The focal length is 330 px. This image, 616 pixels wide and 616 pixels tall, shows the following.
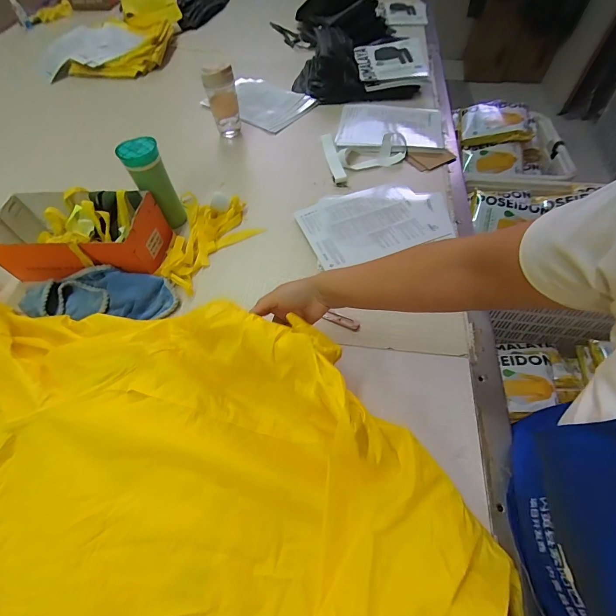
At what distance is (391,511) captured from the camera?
38.4 centimetres

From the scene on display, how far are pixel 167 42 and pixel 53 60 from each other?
441 mm

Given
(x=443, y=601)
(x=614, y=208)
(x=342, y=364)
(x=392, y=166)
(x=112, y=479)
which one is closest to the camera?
(x=614, y=208)

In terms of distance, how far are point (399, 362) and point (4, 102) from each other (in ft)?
6.034

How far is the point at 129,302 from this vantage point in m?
0.638

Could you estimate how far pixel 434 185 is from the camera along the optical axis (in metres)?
0.855

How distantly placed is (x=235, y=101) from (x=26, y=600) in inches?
41.10

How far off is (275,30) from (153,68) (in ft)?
1.790

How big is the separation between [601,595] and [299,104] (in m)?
1.240

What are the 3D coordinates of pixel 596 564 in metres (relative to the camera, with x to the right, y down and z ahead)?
(0.192, 0.171, 0.221)

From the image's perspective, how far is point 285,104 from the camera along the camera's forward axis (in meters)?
1.095

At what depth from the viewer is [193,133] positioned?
1386 mm

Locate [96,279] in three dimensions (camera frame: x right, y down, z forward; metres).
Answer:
(-0.418, -0.057, 0.656)

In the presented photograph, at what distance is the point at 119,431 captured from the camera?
45.2cm

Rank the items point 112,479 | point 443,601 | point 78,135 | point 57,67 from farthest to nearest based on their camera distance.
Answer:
point 78,135 > point 57,67 > point 112,479 > point 443,601

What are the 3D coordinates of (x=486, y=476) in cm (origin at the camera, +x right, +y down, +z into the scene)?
(25.1, 23.7, 46.5)

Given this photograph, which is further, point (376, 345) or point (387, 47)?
point (387, 47)

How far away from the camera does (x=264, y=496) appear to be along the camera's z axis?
430mm

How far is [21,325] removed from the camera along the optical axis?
58.5 centimetres

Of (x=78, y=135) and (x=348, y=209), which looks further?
(x=78, y=135)

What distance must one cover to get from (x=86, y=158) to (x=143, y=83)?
44.4 cm

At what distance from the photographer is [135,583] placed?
382 millimetres

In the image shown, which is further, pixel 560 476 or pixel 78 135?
pixel 78 135
